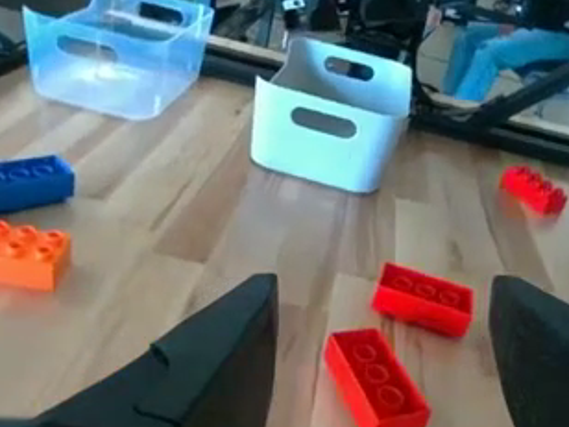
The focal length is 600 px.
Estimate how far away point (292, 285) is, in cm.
40.3
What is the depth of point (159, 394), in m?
0.064
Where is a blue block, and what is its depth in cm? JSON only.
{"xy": [13, 185], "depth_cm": 39.5}
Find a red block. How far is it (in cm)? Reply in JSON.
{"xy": [423, 300], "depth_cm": 38.9}
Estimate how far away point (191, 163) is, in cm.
52.5
